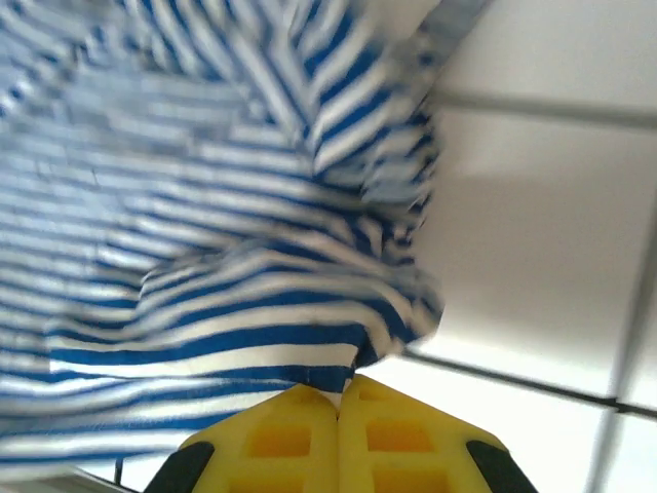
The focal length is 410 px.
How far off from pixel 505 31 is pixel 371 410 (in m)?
0.14

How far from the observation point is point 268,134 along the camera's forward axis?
159mm

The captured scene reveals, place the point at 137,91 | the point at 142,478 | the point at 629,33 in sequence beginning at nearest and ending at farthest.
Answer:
the point at 629,33, the point at 137,91, the point at 142,478

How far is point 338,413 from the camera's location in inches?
2.87

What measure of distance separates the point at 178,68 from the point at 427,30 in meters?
0.10

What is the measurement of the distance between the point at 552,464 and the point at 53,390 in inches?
8.21

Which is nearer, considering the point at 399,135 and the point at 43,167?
the point at 399,135

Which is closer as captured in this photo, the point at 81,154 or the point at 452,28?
the point at 452,28

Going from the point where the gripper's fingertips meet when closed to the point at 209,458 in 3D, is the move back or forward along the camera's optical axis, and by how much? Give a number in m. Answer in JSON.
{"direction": "back", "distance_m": 0.033}

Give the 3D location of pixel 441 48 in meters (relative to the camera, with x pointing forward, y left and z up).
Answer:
(0.148, -0.042, 0.074)

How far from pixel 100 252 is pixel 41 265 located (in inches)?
1.37

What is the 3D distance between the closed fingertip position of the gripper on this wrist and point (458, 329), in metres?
0.08

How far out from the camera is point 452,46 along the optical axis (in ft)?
0.49

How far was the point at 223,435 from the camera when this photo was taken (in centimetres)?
6.6

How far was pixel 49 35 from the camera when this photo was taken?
0.18 metres

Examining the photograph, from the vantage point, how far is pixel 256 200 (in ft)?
0.53

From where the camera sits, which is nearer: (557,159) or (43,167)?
(557,159)

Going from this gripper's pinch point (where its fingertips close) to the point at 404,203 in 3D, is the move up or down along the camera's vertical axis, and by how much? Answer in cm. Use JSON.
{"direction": "up", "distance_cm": 5.2}

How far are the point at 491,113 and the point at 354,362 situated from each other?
0.355 feet

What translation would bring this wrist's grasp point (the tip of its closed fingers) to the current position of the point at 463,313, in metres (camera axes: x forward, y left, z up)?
(0.062, -0.050, 0.010)

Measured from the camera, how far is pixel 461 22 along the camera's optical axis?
0.481 feet

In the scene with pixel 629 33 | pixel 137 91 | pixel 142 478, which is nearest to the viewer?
pixel 629 33

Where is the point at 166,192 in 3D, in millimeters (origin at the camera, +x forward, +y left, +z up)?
(173, 69, 25)

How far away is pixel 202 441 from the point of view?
2.55 inches

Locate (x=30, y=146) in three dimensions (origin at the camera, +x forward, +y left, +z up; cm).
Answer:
(18.9, 14.0, 4.9)

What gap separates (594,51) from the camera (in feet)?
0.46

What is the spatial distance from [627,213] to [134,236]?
0.640ft
